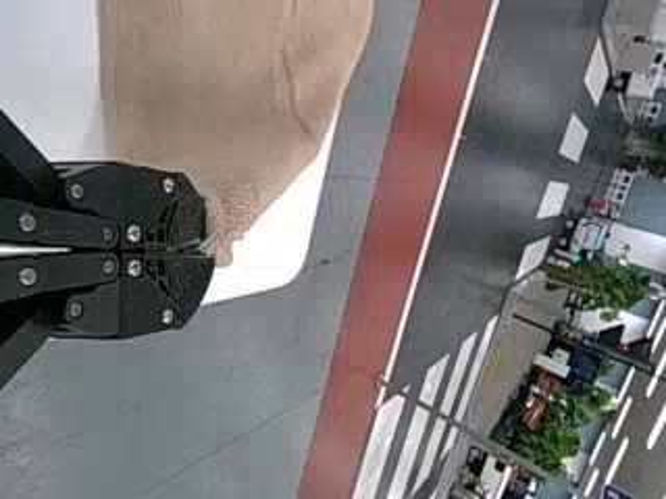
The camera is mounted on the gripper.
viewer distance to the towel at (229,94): 0.42 m.
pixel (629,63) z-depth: 6.79 m.
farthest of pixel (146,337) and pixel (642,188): Pixel (642,188).
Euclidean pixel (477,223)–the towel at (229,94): 3.85 m.
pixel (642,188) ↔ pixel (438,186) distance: 13.00 m.
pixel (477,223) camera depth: 4.01 m.
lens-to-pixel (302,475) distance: 2.80 m.
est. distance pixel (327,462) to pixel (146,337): 2.03 m.
